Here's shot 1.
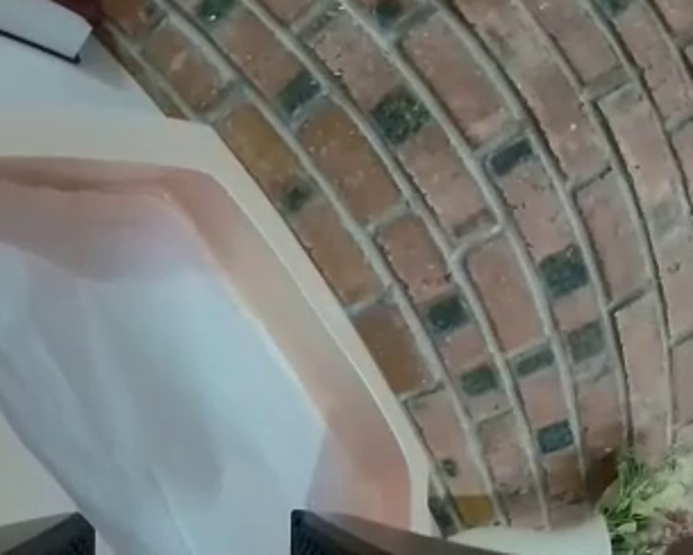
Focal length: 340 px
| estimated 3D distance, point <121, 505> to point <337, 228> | 32.7 centimetres |
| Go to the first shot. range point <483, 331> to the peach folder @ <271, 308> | 24.9 centimetres |
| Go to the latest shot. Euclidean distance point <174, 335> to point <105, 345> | 4.8 centimetres |
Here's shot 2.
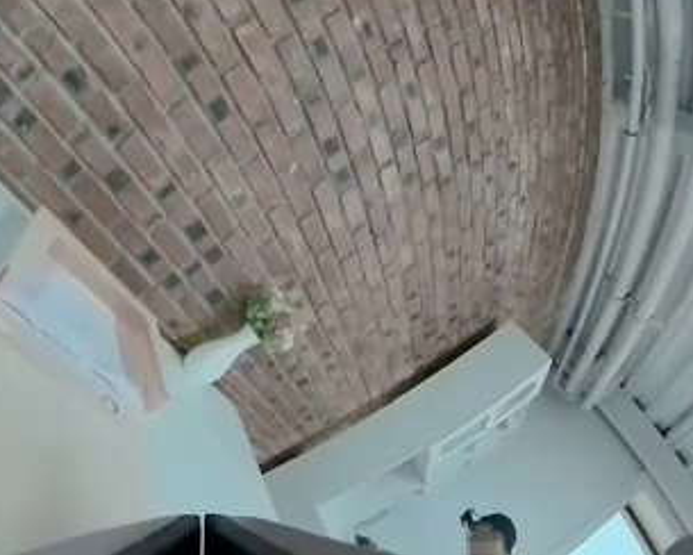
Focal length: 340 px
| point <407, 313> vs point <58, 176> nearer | point <58, 176> |
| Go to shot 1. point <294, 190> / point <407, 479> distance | 29.2 centimetres |
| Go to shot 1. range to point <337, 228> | 38.2 centimetres |
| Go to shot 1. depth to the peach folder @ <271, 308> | 25.8 centimetres |
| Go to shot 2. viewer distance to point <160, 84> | 58.8 centimetres |
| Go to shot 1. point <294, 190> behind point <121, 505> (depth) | 27.2 centimetres |
